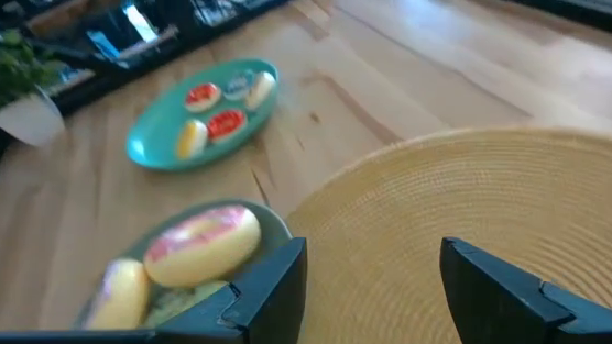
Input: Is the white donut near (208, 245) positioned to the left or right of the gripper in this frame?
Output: left
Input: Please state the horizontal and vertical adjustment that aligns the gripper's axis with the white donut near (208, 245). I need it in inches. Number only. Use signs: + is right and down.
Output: (-4.0, 2.3)
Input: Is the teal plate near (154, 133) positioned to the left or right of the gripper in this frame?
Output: left
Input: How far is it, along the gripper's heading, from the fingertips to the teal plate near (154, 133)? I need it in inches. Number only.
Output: 13.8
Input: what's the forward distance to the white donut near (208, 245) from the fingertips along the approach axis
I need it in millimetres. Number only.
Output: 113
